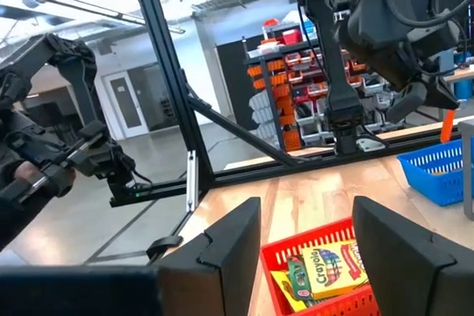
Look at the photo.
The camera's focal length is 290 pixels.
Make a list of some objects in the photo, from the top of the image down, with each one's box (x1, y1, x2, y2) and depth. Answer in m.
- red storage bin: [283, 29, 302, 46], 2.233 m
- orange storage bin: [267, 61, 284, 71], 2.483 m
- orange storage bin: [248, 66, 262, 77], 2.625 m
- white door: [103, 71, 149, 137], 4.599 m
- orange storage bin: [270, 73, 287, 86], 2.534 m
- orange storage bin: [273, 84, 290, 98], 2.619 m
- orange storage bin: [276, 97, 294, 115], 2.682 m
- orange storage bin: [279, 115, 296, 126], 2.748 m
- orange storage bin: [266, 130, 301, 277], 2.731 m
- red plastic basket: [261, 219, 380, 316], 0.251 m
- yellow crayon box: [302, 241, 369, 299], 0.286 m

